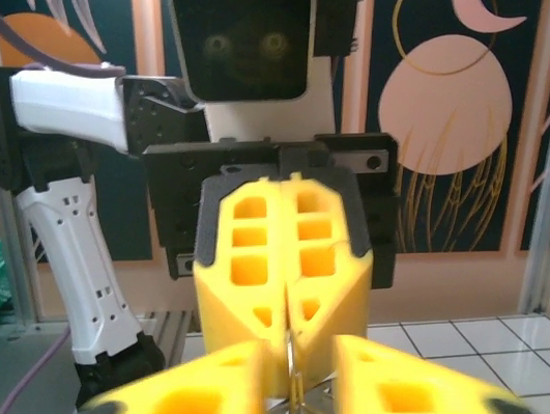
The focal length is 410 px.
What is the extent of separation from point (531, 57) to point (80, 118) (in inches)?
29.88

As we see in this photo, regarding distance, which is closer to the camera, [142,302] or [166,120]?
[166,120]

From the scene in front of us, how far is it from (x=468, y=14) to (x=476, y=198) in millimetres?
341

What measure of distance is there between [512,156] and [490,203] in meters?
0.101

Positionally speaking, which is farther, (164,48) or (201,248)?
(164,48)

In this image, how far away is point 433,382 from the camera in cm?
6.8

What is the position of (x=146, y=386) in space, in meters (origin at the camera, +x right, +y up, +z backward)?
(-0.022, -0.030, -0.070)

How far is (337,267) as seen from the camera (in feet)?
0.367

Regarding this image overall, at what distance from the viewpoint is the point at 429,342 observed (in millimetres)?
709

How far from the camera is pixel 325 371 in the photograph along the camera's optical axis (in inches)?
4.09

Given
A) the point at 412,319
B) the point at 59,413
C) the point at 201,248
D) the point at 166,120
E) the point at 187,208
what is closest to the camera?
the point at 201,248

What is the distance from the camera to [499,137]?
76.1 cm

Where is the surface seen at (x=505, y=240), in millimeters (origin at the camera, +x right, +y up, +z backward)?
(479, -69, -824)

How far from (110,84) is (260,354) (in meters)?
0.281

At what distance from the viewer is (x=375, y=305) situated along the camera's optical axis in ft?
2.733

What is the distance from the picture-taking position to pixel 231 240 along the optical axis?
11.9 cm

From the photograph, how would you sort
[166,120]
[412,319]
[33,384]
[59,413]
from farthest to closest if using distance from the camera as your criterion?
[412,319], [33,384], [59,413], [166,120]

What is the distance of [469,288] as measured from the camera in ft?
2.772

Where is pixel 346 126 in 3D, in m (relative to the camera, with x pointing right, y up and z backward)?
(0.129, 0.145, -0.733)

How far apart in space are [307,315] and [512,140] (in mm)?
811

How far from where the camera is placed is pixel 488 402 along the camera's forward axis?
6.1 cm

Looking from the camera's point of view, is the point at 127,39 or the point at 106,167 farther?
the point at 106,167

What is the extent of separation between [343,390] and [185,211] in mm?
108
